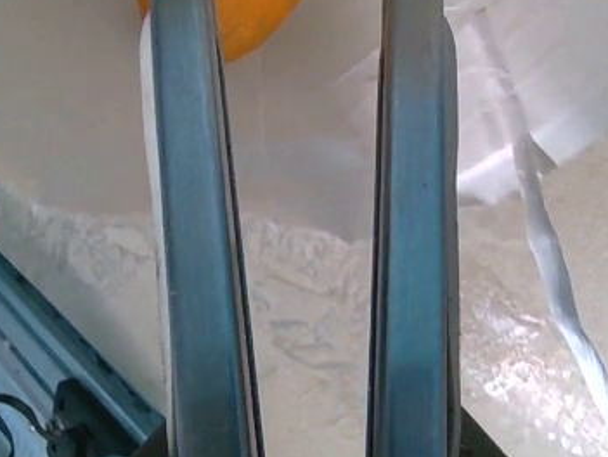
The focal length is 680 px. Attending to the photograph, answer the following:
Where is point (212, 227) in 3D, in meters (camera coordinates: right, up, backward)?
(-0.010, 0.000, -0.078)

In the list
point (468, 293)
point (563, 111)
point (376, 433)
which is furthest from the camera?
point (468, 293)

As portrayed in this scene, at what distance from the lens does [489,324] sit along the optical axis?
0.849 ft

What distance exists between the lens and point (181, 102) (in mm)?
81

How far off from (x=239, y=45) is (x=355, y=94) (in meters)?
0.105

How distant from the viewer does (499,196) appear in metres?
0.251

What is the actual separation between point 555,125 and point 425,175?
174 mm

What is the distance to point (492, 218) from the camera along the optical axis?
25.3 centimetres

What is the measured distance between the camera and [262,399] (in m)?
0.348

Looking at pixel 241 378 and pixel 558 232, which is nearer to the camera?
pixel 241 378

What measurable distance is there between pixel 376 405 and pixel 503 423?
20.3 cm

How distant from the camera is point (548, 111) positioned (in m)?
0.235

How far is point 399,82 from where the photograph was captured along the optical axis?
0.082 m

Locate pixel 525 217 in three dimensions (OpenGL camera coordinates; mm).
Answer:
(80, 4, -245)

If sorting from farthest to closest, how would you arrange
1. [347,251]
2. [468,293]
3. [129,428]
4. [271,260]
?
[129,428] > [271,260] > [347,251] > [468,293]

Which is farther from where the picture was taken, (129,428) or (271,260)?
(129,428)

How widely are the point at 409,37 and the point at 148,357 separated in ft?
1.187

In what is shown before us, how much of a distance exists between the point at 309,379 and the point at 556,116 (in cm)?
16.7

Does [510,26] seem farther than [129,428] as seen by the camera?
No

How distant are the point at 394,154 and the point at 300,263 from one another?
0.796ft

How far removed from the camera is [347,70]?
0.890 ft

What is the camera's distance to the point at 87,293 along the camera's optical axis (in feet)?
1.488

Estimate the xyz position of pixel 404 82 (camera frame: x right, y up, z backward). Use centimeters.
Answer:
(1.2, 1.8, -8.2)
